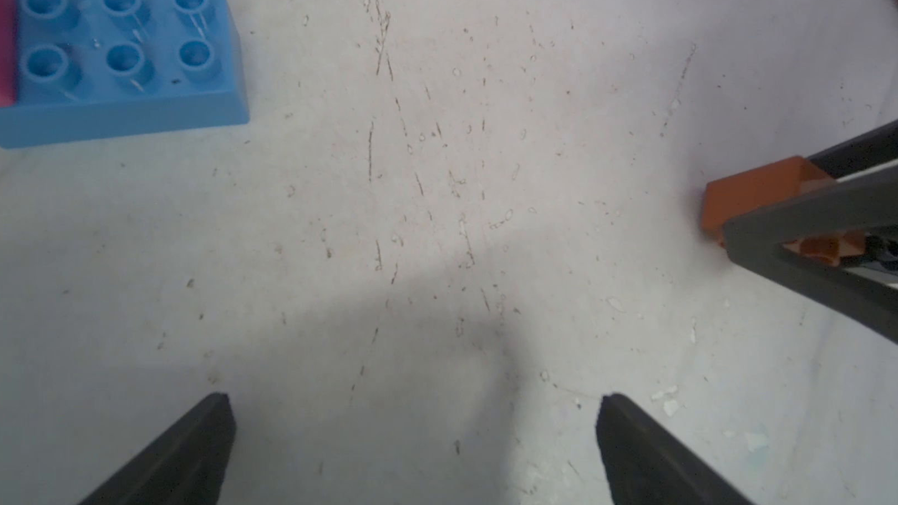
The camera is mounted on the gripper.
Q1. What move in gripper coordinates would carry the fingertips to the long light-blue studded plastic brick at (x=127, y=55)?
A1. left: 7.5 centimetres, up: 7.7 centimetres and forward: 3.9 centimetres

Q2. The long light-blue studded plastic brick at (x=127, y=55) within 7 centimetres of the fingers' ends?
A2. no

